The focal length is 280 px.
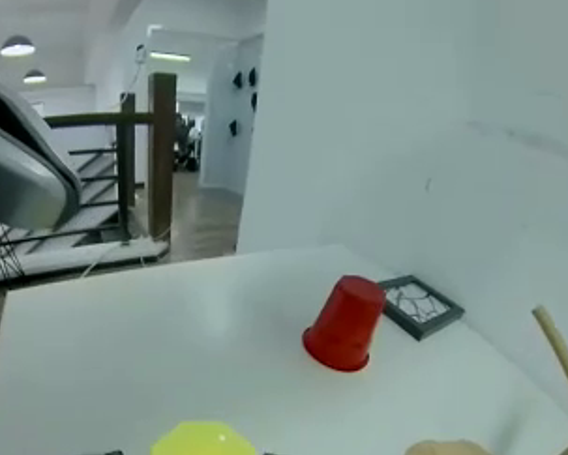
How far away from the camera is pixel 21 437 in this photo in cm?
10.1

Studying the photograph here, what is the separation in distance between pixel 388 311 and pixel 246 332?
0.703 ft

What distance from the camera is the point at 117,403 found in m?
0.160

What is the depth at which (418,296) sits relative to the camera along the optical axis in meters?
0.457

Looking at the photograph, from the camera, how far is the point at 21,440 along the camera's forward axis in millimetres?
99

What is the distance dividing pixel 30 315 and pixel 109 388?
0.152 metres

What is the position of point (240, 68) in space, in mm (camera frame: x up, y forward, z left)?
(2474, 4386, 531)

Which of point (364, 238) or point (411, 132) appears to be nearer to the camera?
point (411, 132)

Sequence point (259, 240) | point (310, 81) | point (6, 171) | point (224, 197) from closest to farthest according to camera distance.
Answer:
point (6, 171) < point (310, 81) < point (259, 240) < point (224, 197)

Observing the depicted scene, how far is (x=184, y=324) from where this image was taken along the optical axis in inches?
10.70

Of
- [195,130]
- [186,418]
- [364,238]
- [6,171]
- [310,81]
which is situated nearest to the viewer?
[6,171]

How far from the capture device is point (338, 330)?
264 mm

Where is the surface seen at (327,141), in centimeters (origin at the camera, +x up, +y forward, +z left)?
(19.2, 67.5, -9.8)

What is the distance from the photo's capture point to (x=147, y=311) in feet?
0.908

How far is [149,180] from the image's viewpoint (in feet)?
6.186

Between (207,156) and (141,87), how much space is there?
4.891 feet

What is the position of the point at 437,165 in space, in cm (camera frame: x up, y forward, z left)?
(11.1, 49.1, -25.5)

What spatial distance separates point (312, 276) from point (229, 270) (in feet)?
0.432

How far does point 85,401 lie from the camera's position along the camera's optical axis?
0.150 meters

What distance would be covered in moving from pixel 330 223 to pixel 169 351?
504 millimetres

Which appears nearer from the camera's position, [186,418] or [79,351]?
[186,418]

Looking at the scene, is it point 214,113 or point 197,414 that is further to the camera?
point 214,113

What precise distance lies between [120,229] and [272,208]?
63.97 inches
